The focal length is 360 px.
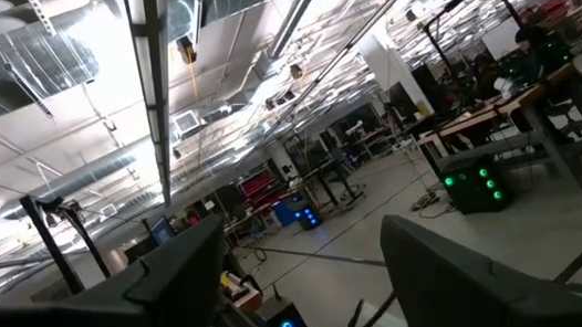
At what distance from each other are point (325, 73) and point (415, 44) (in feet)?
4.09

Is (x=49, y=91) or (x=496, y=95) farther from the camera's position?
(x=496, y=95)

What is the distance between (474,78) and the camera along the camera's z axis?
3491 mm

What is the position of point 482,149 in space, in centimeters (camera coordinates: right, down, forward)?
(173.4, -12.5, 332.4)

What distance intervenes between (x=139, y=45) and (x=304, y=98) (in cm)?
353.8

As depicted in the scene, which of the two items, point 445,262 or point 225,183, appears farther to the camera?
point 225,183

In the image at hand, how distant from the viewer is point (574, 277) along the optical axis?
6.468ft

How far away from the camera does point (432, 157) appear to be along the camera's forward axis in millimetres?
3806

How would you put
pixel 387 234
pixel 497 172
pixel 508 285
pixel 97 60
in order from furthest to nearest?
pixel 497 172
pixel 97 60
pixel 387 234
pixel 508 285

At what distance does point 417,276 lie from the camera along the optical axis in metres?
0.09

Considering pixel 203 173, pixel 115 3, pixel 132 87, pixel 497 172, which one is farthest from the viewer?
pixel 203 173

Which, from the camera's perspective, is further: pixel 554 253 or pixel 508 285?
pixel 554 253

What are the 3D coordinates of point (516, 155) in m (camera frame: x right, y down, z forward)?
(2.041, -0.075, 3.342)

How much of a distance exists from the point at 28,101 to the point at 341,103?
13.907ft

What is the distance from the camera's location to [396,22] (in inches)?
193.63

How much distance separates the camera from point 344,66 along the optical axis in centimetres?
554.9

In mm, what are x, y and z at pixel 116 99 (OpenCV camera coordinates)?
(-1843, -673, 3703)

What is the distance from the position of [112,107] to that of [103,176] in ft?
3.97

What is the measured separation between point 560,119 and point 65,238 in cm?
502.1

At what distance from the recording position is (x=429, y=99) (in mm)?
4016

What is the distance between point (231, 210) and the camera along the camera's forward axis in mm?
5413

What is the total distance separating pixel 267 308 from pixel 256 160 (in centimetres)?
319.0

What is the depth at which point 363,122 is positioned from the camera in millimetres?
5649
